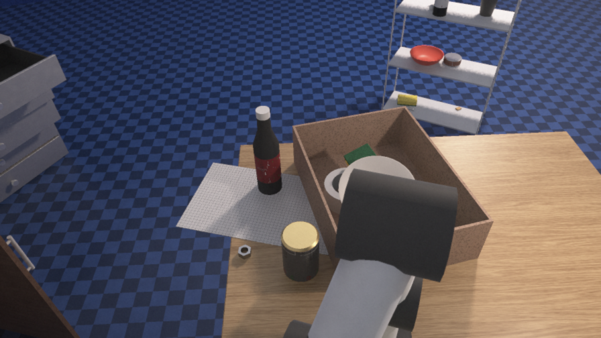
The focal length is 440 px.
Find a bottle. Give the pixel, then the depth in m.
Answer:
(266, 154), 0.974 m

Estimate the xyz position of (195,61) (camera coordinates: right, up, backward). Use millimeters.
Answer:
(-681, 699, -2826)

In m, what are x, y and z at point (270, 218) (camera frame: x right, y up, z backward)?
(-0.069, -0.114, -1.008)

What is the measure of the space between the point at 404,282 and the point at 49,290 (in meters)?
1.58

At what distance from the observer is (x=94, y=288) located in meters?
1.60

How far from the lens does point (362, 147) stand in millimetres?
1031

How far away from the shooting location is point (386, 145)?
3.898 ft

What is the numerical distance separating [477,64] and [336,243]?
2.01 m

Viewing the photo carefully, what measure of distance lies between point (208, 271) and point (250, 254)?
0.78 meters

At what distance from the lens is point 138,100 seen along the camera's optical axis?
8.231 ft

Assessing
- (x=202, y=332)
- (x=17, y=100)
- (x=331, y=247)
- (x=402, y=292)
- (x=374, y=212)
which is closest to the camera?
(x=374, y=212)

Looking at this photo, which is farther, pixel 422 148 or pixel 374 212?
pixel 422 148

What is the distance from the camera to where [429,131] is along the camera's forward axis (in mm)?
2234

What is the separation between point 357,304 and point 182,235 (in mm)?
1440

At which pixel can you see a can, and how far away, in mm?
(300, 251), 810 mm

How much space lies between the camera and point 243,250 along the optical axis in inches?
37.09

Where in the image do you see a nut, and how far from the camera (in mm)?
(244, 249), 940 mm

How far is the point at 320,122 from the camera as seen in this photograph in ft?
3.54

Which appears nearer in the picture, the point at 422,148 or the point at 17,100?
the point at 422,148

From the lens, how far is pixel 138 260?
66.51 inches
